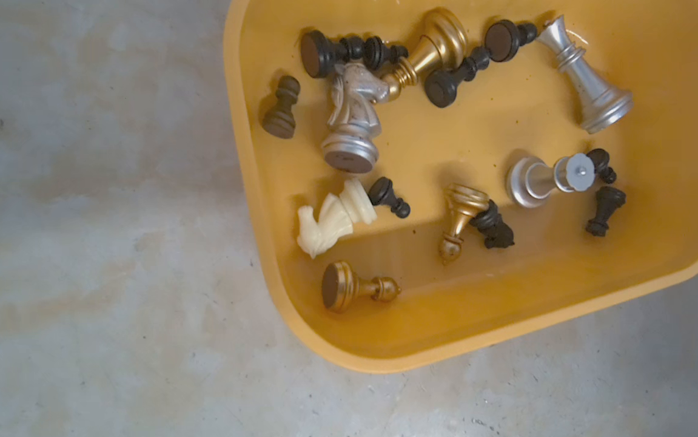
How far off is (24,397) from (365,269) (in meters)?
0.166

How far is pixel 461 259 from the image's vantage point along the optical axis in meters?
0.235

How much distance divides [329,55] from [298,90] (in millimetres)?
23

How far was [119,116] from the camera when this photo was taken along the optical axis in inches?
7.83

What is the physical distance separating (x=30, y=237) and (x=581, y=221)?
30.0cm

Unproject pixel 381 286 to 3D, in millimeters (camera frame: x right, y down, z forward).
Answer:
(18, 34, 215)

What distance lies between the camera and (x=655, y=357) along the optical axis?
270mm

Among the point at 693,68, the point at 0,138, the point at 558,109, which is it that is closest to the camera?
the point at 0,138

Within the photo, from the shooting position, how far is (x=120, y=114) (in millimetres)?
199

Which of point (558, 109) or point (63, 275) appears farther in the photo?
point (558, 109)

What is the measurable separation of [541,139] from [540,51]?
52 millimetres

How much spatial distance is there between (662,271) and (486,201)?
92 millimetres

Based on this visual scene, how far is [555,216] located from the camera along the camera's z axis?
25.1 centimetres

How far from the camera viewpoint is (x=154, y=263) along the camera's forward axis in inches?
7.87

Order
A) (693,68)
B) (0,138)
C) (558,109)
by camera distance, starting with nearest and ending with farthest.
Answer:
1. (0,138)
2. (693,68)
3. (558,109)

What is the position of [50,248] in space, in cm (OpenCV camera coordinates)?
(-13.6, 1.3, 19.0)

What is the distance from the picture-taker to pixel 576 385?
25.4 cm

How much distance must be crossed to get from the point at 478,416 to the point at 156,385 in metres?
0.178

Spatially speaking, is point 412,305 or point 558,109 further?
point 558,109

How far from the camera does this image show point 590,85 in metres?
0.238

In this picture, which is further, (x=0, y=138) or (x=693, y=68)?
(x=693, y=68)

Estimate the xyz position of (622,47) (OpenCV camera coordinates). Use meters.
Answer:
(0.165, -0.096, 0.241)

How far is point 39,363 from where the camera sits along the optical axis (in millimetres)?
187
